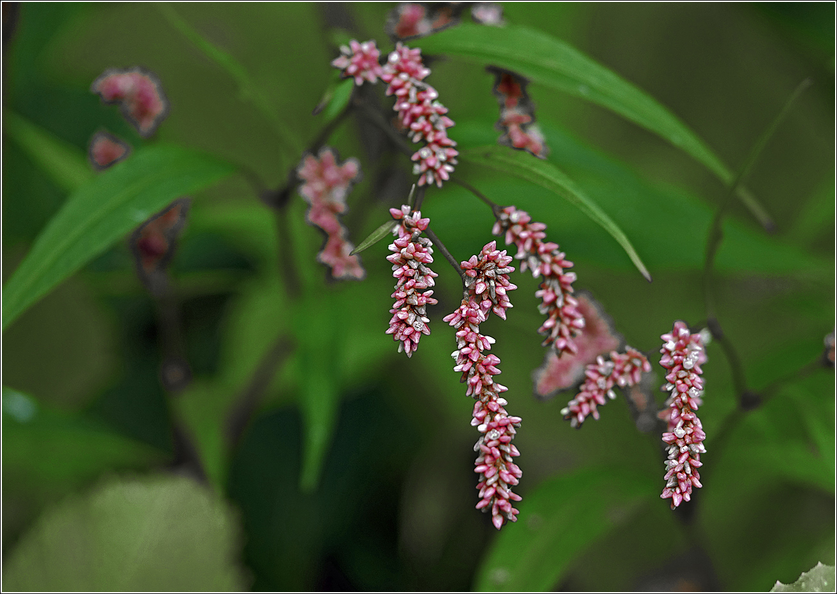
How much farther off is point (589, 507) than the curved flower tassel at (683, 412)?
=> by 68 millimetres
Is the gap between the camera and the narrow pointed leaf at (579, 84) smaller than 400 millimetres?
=> Yes
Point (460, 245): less than 100 millimetres from camera?
=> No
Give me the range from the camera to point (104, 192).
=> Estimated at 190 millimetres.
Please tell me the depth of point (582, 238) as seen from the camera.
=> It's about 216 millimetres away.
What's the as-the-crow-flies distance from the narrow pointed leaf at (579, 84) to the curved flower tassel at (683, 412)?
=> The distance is about 66 millimetres.
